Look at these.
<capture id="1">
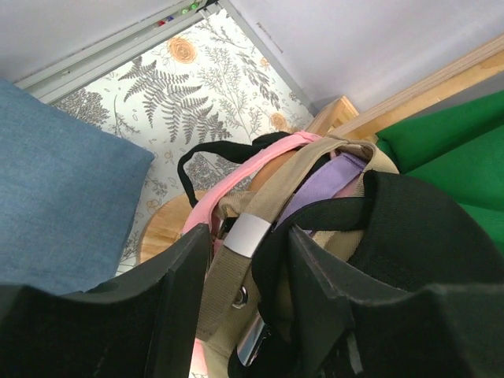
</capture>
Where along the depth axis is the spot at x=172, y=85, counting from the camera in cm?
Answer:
39.9
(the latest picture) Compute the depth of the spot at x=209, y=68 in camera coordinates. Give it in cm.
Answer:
43.7
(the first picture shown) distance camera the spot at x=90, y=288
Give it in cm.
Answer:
27.4
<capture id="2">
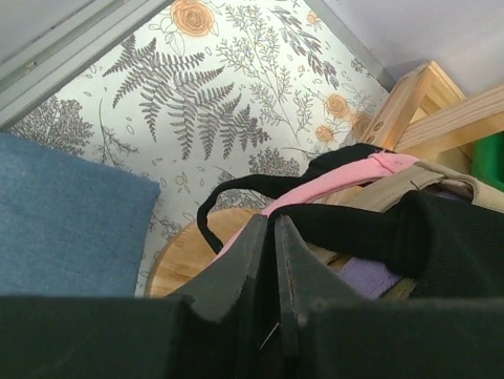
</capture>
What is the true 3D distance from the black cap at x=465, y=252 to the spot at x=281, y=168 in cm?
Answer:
26.7
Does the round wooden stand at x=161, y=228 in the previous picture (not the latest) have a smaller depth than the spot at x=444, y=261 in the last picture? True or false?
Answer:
false
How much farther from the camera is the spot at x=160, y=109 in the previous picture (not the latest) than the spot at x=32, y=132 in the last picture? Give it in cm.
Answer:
7.0
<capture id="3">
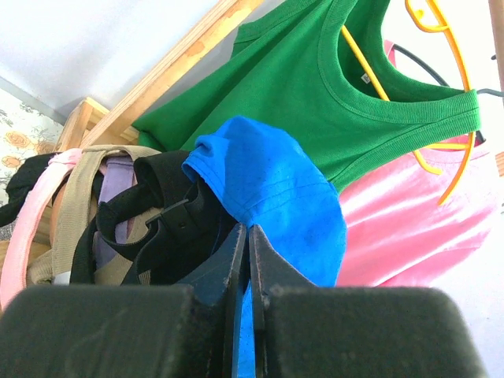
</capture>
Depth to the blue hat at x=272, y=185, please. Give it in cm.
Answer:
16.1
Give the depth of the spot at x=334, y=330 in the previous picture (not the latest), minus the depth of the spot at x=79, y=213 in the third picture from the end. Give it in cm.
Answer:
-25.4
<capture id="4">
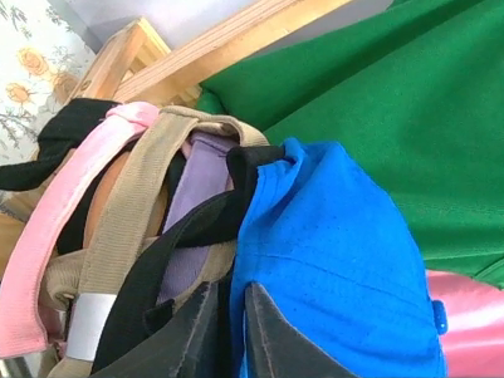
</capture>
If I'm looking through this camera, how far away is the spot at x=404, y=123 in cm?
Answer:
39.2
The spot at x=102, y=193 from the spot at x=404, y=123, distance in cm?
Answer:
28.4
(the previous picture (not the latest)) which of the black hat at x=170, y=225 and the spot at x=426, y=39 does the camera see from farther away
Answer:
spot at x=426, y=39
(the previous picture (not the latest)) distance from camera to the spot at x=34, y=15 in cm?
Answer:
39.1
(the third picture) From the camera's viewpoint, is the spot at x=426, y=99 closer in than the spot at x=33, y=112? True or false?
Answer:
true
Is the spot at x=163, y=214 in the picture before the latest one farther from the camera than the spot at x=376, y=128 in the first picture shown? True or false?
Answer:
false
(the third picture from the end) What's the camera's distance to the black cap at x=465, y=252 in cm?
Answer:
13.1
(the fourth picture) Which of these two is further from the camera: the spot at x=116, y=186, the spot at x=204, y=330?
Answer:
spot at x=116, y=186
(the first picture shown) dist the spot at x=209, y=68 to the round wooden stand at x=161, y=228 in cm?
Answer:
24.4
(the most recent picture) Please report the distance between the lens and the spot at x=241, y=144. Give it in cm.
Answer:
18.5
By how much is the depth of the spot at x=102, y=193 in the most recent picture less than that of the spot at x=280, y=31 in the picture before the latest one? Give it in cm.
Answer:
18.5
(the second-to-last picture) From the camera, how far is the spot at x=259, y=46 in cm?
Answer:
37.2
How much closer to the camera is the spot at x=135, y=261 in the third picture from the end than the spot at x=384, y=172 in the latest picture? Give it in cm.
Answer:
10.5
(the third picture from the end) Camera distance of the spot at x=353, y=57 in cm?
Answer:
45.7
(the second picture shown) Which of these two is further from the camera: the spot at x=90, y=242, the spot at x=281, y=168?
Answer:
spot at x=281, y=168
